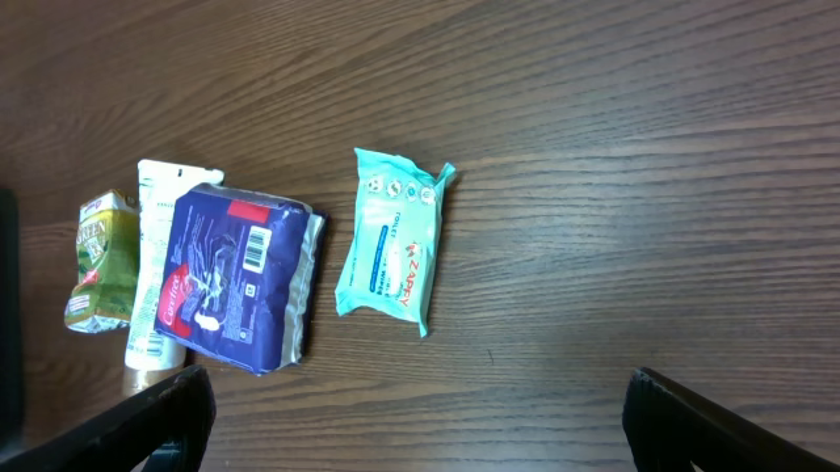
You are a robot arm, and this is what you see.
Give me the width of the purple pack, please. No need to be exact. 0.12 metres
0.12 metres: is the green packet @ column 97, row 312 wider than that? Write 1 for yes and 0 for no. 0
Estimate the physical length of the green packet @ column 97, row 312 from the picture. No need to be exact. 0.14 metres
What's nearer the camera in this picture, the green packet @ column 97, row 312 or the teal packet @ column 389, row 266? the teal packet
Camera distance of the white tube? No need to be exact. 0.37 metres
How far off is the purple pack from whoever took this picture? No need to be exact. 0.32 metres
